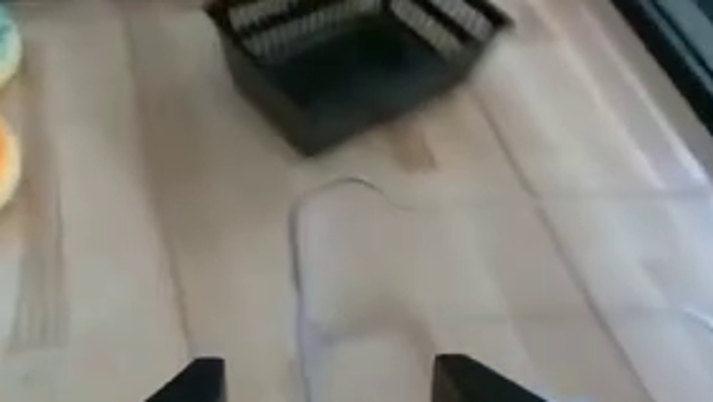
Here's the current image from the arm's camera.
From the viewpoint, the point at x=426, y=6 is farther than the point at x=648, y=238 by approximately 3 inches.
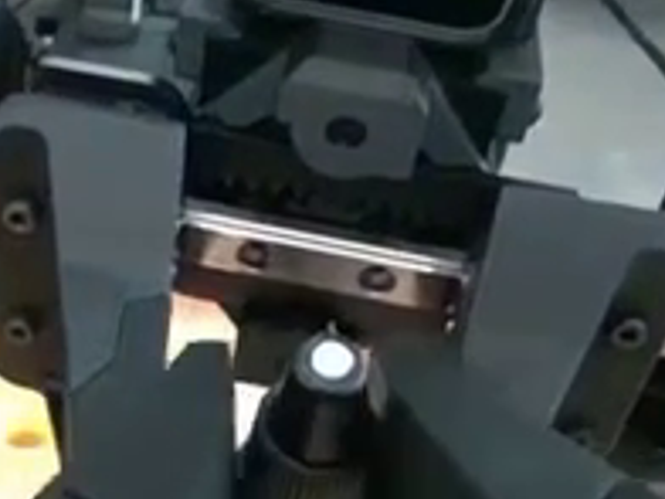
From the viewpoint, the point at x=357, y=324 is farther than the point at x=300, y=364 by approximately 3 inches.
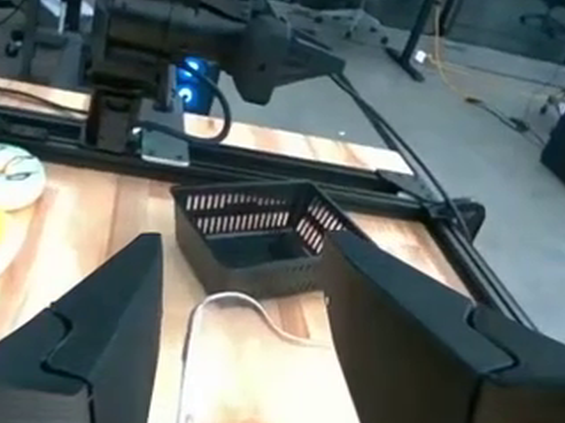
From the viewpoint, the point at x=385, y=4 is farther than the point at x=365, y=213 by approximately 166 inches.
